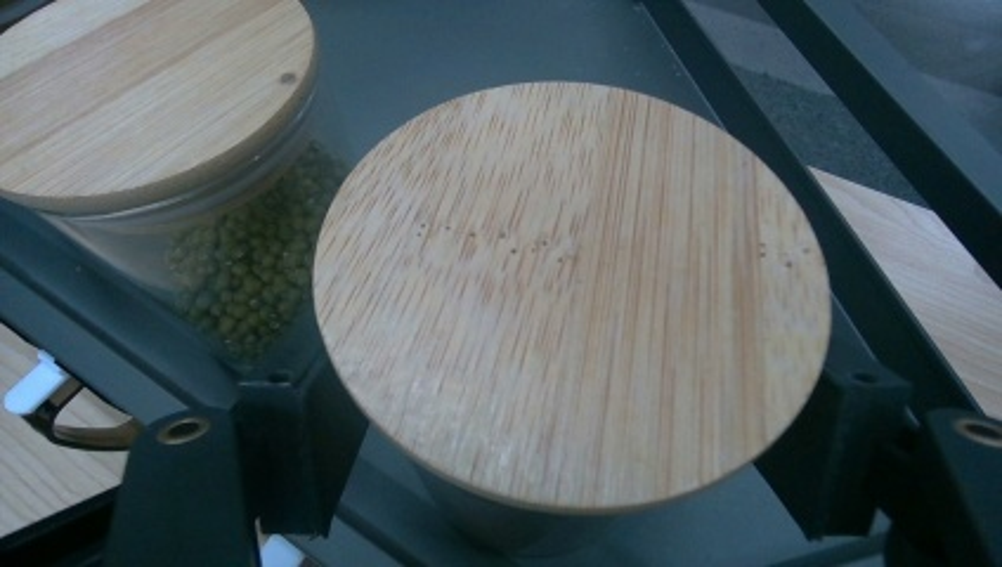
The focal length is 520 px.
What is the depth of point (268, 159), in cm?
9.1
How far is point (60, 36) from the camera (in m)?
0.101
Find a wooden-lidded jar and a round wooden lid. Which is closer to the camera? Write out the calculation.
Wooden-lidded jar: pixel (157, 88), depth ≈ 9.3 cm
Round wooden lid: pixel (573, 277), depth ≈ 5.9 cm
Compare the depths: 5.9 < 9.3
Closer to the camera: round wooden lid
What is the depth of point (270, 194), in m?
0.097
